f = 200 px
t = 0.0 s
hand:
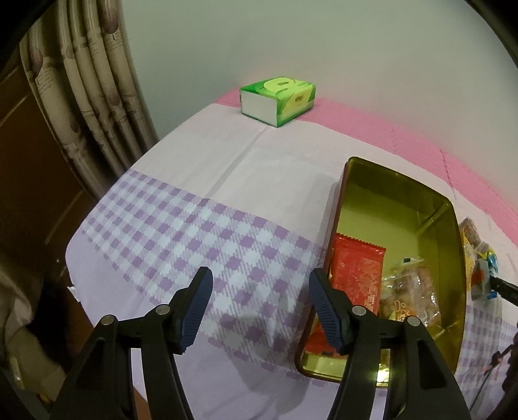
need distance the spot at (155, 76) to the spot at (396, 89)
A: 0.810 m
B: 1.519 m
A
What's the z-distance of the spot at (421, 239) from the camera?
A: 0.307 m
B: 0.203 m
B
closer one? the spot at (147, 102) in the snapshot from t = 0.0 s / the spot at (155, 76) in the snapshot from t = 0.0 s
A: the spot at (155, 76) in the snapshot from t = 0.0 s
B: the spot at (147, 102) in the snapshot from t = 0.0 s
A
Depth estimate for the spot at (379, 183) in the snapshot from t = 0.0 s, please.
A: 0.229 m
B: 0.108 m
A
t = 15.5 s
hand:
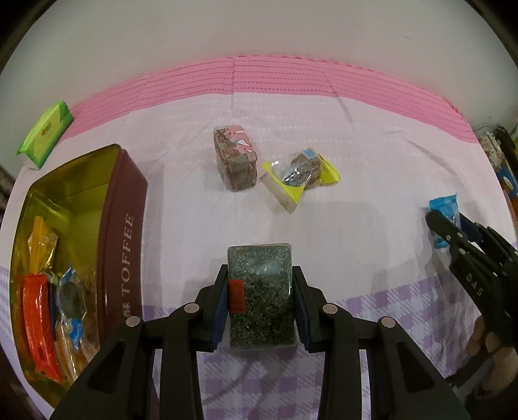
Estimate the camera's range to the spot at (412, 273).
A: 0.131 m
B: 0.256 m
A
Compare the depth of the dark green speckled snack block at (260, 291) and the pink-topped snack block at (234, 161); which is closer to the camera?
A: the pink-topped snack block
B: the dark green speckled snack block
B
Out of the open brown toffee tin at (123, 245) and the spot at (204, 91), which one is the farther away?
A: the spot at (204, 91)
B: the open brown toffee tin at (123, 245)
A
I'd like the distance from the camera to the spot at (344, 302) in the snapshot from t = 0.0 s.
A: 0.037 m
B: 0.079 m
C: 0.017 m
B
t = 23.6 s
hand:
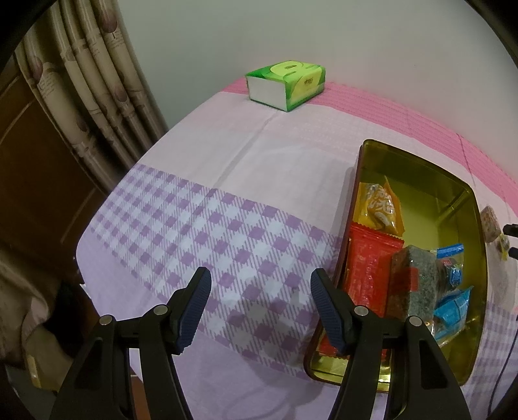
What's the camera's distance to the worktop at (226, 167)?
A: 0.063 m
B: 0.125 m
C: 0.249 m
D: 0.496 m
C
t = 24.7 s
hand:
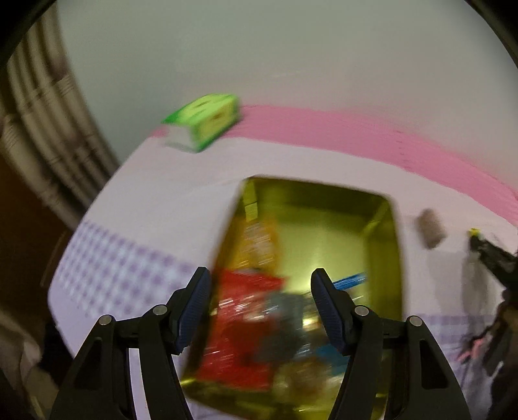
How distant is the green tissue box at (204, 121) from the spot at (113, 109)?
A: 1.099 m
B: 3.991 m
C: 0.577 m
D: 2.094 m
C
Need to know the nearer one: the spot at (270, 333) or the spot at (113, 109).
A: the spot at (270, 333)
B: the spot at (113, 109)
A
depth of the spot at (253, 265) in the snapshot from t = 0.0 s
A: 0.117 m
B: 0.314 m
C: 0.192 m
C
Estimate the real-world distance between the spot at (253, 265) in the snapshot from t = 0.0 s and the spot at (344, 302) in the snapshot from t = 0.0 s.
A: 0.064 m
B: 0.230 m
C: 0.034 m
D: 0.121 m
D
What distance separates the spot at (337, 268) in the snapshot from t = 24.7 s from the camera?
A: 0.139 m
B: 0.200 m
B
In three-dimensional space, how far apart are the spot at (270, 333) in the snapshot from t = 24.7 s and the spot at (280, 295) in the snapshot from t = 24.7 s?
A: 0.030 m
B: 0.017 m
A
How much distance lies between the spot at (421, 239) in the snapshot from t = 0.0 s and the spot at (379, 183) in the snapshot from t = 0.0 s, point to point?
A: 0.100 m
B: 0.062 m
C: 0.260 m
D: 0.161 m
A
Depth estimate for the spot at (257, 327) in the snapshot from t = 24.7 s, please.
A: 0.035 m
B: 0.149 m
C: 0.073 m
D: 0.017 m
B
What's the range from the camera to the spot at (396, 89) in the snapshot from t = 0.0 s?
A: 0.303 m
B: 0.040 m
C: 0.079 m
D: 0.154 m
A
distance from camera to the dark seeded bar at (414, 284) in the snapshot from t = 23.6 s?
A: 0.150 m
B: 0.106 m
B
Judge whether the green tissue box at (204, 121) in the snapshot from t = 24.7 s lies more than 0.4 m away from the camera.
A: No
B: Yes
A
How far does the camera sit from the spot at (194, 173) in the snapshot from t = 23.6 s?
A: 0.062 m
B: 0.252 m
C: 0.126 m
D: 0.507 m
B
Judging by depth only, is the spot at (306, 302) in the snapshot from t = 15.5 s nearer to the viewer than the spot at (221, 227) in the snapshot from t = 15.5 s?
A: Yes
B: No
A
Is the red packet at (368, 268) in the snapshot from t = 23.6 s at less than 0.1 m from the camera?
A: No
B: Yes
A
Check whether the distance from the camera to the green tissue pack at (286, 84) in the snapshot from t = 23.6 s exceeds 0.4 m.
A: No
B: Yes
A
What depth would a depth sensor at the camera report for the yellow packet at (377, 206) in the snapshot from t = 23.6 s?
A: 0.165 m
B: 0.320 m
A
